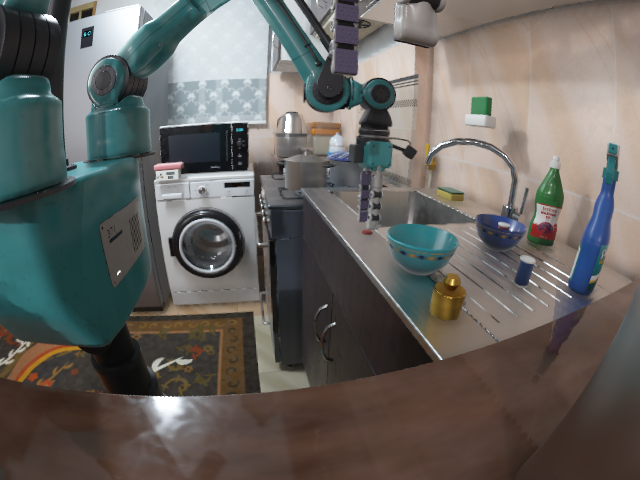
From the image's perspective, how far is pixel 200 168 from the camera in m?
1.654

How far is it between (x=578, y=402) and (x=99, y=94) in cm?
76.0

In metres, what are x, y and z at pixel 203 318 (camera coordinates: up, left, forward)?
(-0.490, 0.728, 1.755)

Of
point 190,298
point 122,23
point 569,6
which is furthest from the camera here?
point 190,298

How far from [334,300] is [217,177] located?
118.3cm

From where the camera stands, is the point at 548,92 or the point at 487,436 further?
the point at 548,92

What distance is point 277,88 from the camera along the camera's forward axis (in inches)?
86.36

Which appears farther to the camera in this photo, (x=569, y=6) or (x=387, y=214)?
(x=387, y=214)

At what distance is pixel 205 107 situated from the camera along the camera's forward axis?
6.836ft

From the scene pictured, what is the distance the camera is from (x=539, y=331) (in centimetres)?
28.2

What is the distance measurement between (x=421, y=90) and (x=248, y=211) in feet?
3.757

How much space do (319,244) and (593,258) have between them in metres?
0.692

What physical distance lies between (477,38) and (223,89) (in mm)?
1856

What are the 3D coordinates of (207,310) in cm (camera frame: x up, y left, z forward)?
(-45.9, 73.3, 184.5)

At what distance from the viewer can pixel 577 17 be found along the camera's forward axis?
1.420 feet

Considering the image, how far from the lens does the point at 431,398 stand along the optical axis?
213mm

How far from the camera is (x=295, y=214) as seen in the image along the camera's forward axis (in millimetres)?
1130

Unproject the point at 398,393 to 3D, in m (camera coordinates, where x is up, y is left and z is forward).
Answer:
(-0.126, -0.064, 0.220)

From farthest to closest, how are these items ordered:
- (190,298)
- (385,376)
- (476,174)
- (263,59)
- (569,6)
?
(263,59), (190,298), (476,174), (569,6), (385,376)

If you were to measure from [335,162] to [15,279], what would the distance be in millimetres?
1217

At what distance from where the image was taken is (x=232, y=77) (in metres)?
2.046

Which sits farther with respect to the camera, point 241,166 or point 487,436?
point 241,166

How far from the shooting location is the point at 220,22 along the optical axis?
1.848 metres
